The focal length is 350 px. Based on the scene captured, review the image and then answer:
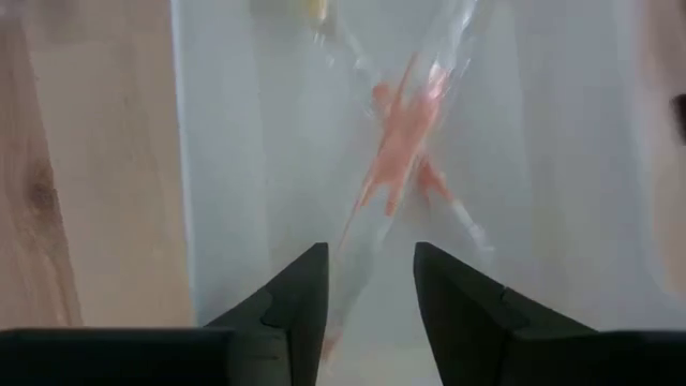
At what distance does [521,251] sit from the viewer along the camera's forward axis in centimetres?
16.2

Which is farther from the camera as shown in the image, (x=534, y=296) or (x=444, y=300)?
(x=534, y=296)

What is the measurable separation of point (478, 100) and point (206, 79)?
127mm

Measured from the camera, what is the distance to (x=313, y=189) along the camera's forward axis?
0.524ft

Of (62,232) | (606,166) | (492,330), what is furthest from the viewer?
(606,166)

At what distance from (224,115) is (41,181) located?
0.084m

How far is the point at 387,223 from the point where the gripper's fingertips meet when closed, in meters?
0.053

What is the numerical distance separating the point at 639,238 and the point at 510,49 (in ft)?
0.372

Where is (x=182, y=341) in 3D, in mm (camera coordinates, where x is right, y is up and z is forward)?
(-16, -14, 33)

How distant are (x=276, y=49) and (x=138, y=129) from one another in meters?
0.072

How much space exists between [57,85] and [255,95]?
87 millimetres

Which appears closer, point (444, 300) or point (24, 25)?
point (444, 300)

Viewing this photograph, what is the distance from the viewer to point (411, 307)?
0.529 feet

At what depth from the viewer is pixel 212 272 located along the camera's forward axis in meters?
0.155

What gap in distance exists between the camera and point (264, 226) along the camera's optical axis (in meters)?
0.158

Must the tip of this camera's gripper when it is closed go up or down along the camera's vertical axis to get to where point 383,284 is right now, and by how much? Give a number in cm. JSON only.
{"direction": "down", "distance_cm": 2.2}

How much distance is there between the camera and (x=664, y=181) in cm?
17.3

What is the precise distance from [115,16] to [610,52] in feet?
0.783

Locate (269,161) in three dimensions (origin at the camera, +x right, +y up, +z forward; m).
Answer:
(-0.035, 0.016, 0.159)

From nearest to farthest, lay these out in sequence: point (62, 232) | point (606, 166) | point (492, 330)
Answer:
point (492, 330)
point (62, 232)
point (606, 166)

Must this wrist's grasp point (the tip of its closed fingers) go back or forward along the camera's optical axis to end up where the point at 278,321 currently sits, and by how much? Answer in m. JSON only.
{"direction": "back", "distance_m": 0.051}

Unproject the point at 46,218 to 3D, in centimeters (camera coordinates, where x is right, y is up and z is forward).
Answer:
(-13.0, -1.0, 15.0)

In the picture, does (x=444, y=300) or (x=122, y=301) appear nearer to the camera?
(x=444, y=300)

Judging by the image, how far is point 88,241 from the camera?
0.494 ft

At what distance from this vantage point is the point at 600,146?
0.171 m

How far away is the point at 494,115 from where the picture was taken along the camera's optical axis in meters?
0.164

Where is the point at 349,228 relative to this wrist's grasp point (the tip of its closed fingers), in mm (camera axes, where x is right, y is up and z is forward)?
(-8, 4, 51)
